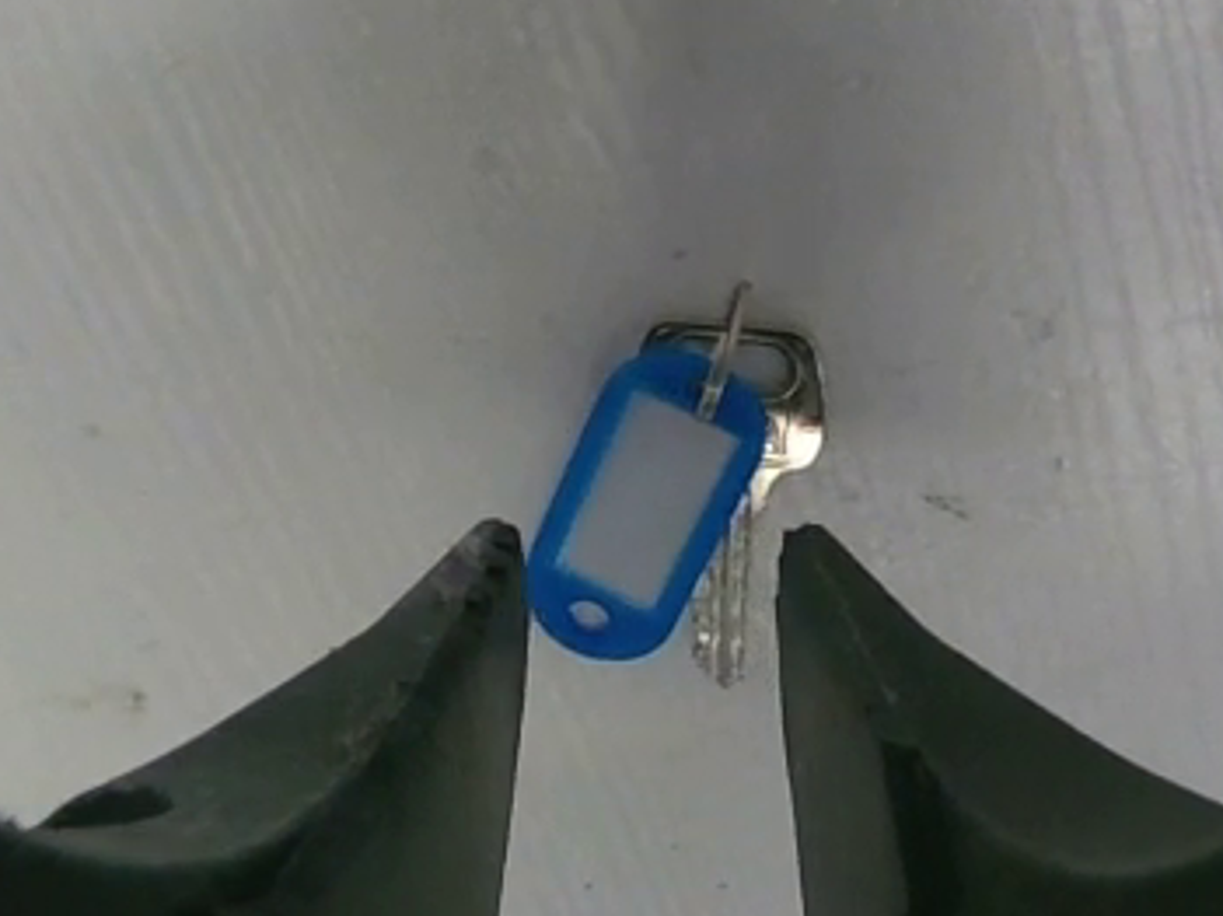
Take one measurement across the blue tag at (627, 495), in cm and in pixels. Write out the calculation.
Actual size ~ 2.2 cm
Edge pixels: (568, 466), (718, 541)
Size in the image = sqrt((718 - 568)**2 + (541 - 466)**2) = 168 px
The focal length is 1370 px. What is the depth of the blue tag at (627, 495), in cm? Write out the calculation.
Depth = focal length * actual size / size in the image = 1370 * 2.2 / 168 = 17.9 cm
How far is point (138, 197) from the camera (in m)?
0.177
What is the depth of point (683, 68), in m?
0.160
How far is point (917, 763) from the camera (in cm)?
8.3
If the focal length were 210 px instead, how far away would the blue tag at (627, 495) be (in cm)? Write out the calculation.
Depth = focal length * actual size / size in the image = 210 * 2.2 / 168 = 2.8 cm
